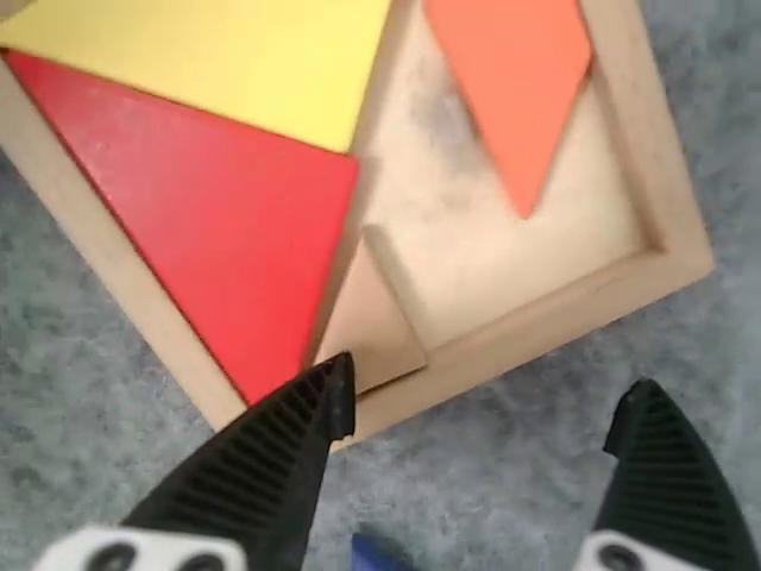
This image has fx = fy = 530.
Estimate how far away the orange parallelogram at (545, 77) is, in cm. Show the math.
Physical size ≈ 2.5 cm
Opposite edges: (470, 111), (590, 57)
Size in the image = √((590 - 470)² + (111 - 57)²) = 132 px
Distance = focal length · physical size / size in the image = 530 · 2.5 / 132 = 10.0 cm
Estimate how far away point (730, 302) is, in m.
0.136
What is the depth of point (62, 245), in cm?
12.1
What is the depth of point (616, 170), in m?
0.121
